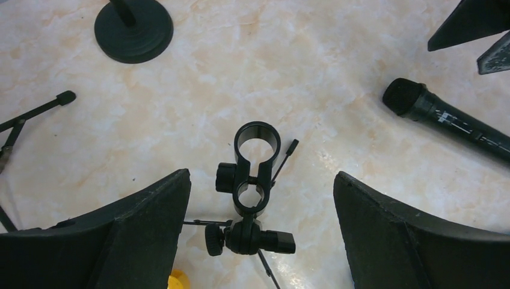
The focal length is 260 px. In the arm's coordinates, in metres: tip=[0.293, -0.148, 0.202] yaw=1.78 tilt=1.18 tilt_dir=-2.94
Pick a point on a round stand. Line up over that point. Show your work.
Round stand: pixel (133, 26)
Where the gripper would land: (259, 178)
Offset right in the image: about -0.176 m
Offset up in the image: about 0.243 m
Image right, in the arm's axes = (cos(yaw), sin(yaw)) = (cos(1.78), sin(1.78)) = (-0.208, 0.978)
Image up, in the arm's axes = (-sin(yaw), cos(yaw)) = (-0.978, -0.208)
Move = offset right * image right + offset up * image up = -0.176 * (-0.208, 0.978) + 0.243 * (-0.978, -0.208) = (-0.201, -0.223) m
Goal = tip + move = (0.293, -0.148) + (-0.201, -0.223) = (0.092, -0.371) m
Distance to move = sqrt((-0.201)^2 + (-0.223)^2) = 0.300 m
Already lined up (within 0.02 m)? 0.300 >= 0.02, so no
